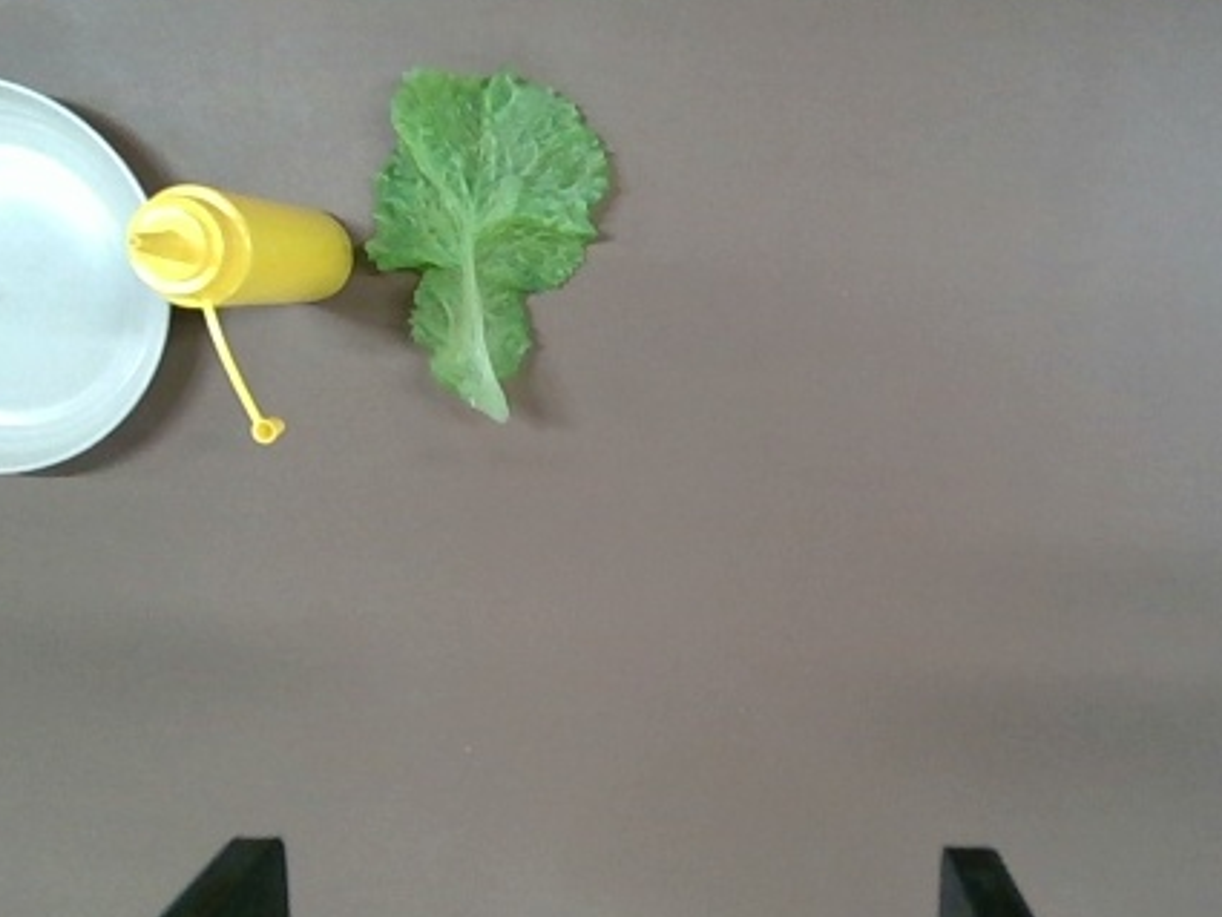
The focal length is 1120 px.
Input: how far is the yellow squeeze bottle at pixel (208,248) from the green lettuce leaf at pixel (495,176) in real life
Report lengths in metres. Just the number.
Output: 0.164
Input: Depth of the green lettuce leaf at pixel (495,176) from the viewer? Report lengths in metres. Just the number.
Output: 0.550
Input: Test: the green lettuce leaf at pixel (495,176) width greater than 0.05 m? Answer yes or no.
Output: yes
